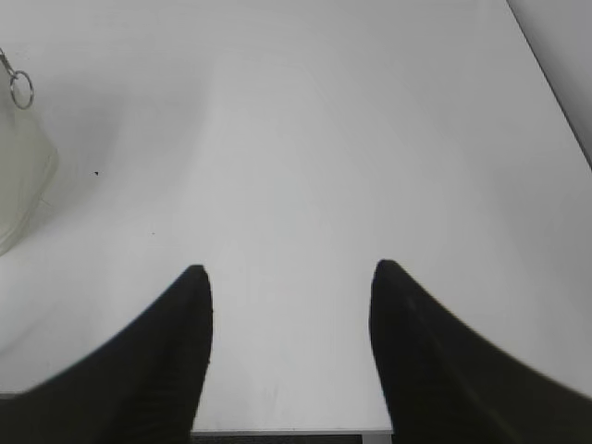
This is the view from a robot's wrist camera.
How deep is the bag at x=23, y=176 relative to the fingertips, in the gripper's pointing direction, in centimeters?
24.4 cm

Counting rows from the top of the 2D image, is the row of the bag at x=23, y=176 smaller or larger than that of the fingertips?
smaller

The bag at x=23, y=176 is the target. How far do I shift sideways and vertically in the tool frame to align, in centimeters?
left: 20.8 cm; down: 5.5 cm

